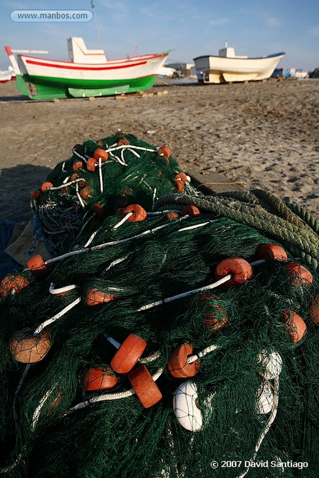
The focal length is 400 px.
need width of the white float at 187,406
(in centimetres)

About 7.9 cm across.

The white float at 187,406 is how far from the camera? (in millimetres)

That's 1307 mm.

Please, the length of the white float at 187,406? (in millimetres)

It's about 162 mm long.

